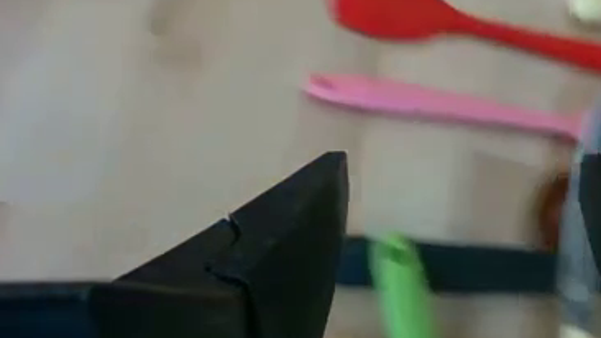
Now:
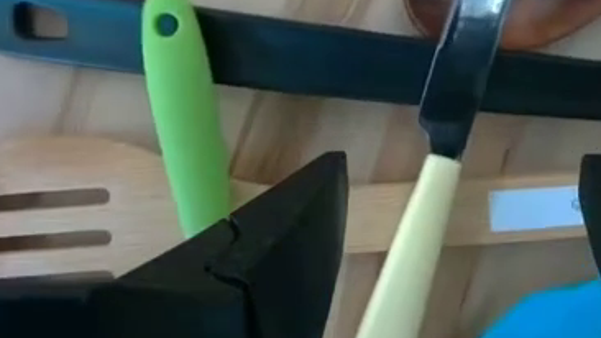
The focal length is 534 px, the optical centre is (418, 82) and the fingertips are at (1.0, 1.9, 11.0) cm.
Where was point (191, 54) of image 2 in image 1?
[414, 274]
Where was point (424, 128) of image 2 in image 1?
[561, 305]
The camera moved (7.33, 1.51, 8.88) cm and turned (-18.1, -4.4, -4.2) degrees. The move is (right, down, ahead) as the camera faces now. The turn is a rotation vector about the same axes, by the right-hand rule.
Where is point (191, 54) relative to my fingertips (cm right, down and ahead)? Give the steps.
Match in image 1: (414, 274)
Lens distortion: small
With the camera's turn undone = (414, 274) rotated by (18.1, 4.4, 4.2) degrees = (447, 99)
Shift in x = 447 − 191 = 256 px
Pixels from centre = 447 − 418 = 29 px
Depth = (focal length × move right − pixels from centre × move ahead) / shift = (534 × 7.33 − 29 × 8.88) / 256 = (3914.22 − 257.52) / 256 = 3656.7 / 256 = 14.3 cm
Right of the camera = (x − centre x) × depth / focal length = (191 − 418) × 14.3 / 534 = -6.1 cm
Down from the camera = (y − centre y) × depth / focal length = (54 − 82) × 14.3 / 534 = -0.7 cm
Offset = (right, down, depth) − fingertips = (-6.1, -0.7, 14.3) − (1.0, 1.9, 11.0) = (-7.1, -2.6, 3.3) cm
Between the fingers? no
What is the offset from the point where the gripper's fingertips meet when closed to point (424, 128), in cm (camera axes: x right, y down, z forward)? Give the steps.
Match in image 1: (561, 305)
Lens distortion: small
With the camera's turn undone = (561, 305) rotated by (18.1, 4.4, 4.2) degrees = (583, 138)
Shift in x = 583 − 424 = 159 px
Pixels from centre = 583 − 418 = 165 px
Depth = (focal length × move right − pixels from centre × move ahead) / shift = (534 × 7.33 − 165 × 8.88) / 159 = (3914.22 − 1465.2) / 159 = 2449.02 / 159 = 15.4 cm
Right of the camera = (x − centre x) × depth / focal length = (424 − 418) × 15.4 / 534 = 0.2 cm
Down from the camera = (y − centre y) × depth / focal length = (128 − 82) × 15.4 / 534 = 1.3 cm
Offset = (right, down, depth) − fingertips = (0.2, 1.3, 15.4) − (1.0, 1.9, 11.0) = (-0.8, -0.6, 4.4) cm
Between the fingers? no
